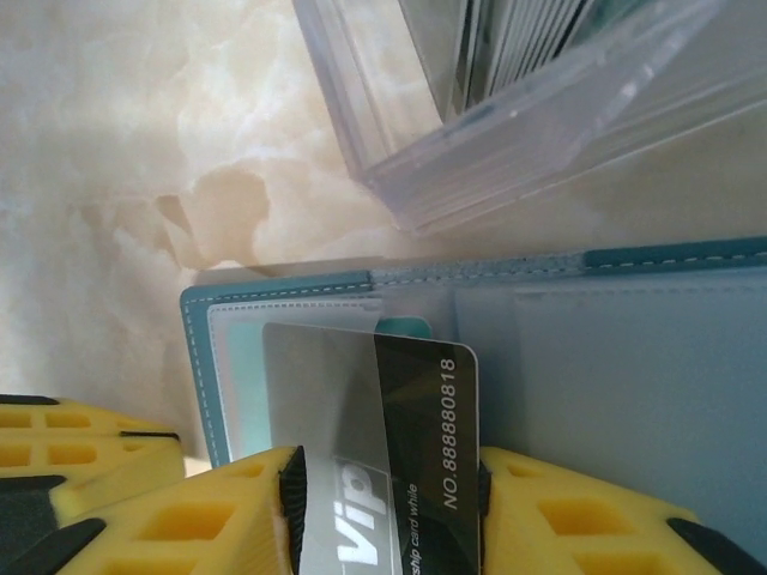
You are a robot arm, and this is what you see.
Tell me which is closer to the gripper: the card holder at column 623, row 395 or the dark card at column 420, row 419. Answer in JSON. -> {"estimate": "dark card"}
